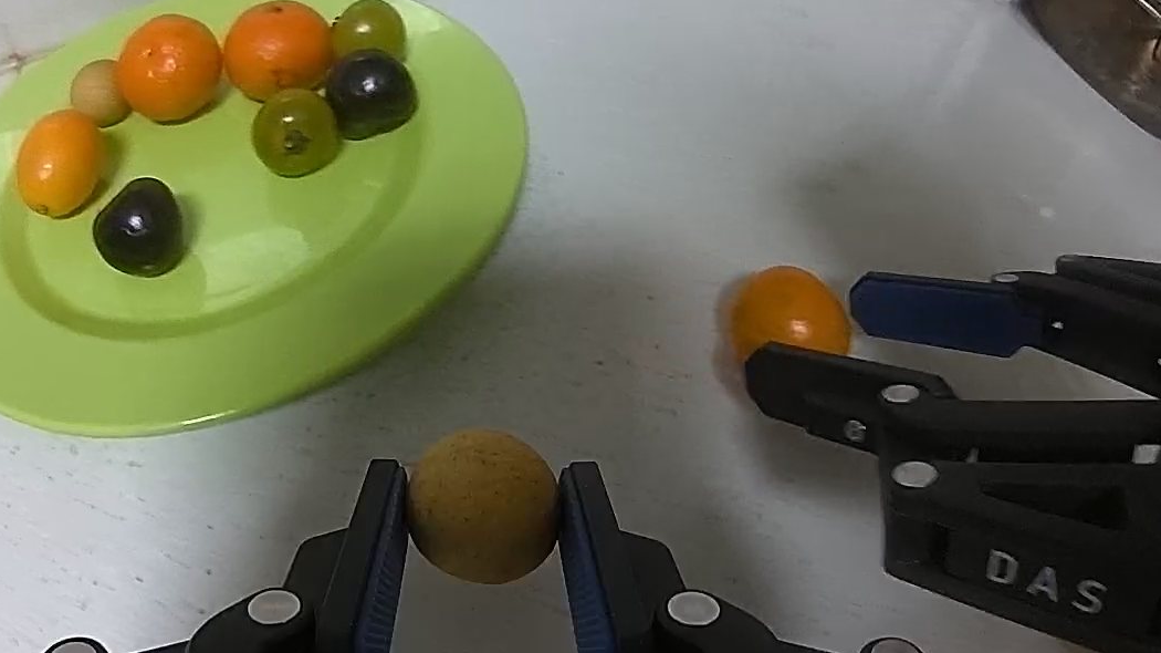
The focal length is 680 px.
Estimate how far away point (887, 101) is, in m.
0.278
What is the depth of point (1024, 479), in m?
0.076
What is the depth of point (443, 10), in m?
0.293
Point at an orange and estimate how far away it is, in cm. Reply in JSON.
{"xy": [167, 69], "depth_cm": 21.0}
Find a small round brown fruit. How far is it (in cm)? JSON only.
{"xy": [480, 488], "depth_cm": 10.4}
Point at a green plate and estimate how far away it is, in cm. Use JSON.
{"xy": [296, 279], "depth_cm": 18.7}
